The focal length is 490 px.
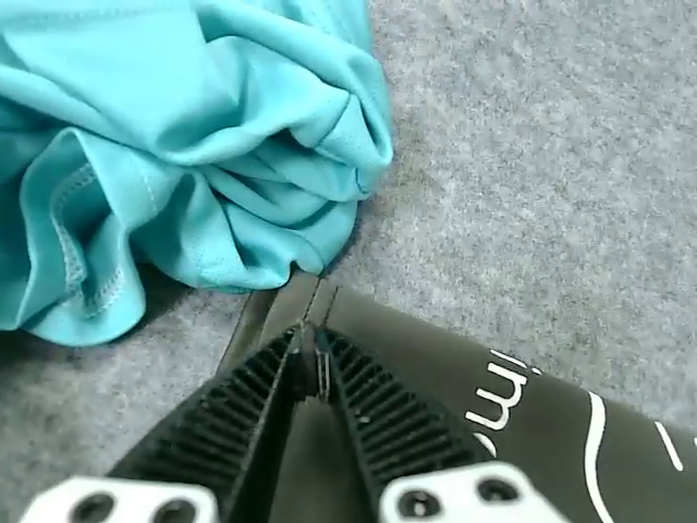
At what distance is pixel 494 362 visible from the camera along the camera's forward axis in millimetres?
147

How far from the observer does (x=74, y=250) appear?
15.0 cm

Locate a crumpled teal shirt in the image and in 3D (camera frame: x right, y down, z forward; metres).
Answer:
(184, 153), at (-0.041, -0.028, 0.136)

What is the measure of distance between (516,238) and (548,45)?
9.5 centimetres

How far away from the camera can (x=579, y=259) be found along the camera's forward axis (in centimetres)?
19.0

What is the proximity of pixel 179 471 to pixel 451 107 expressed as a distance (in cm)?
17.3

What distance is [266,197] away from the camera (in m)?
0.160

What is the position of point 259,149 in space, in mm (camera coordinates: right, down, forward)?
(-23, -32, 148)

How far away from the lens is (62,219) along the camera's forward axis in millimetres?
147

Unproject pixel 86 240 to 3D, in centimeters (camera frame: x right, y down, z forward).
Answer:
(-7.9, -0.5, 15.7)

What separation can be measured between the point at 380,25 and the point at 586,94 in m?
0.094

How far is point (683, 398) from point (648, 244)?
5.9 cm

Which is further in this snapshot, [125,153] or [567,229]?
[567,229]

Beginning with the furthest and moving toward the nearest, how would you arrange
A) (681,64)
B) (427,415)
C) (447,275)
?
(681,64) → (447,275) → (427,415)

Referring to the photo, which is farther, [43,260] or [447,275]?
[447,275]

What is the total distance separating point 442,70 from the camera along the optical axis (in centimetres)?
21.0

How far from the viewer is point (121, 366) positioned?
0.162 m

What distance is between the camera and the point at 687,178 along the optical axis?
0.684 feet
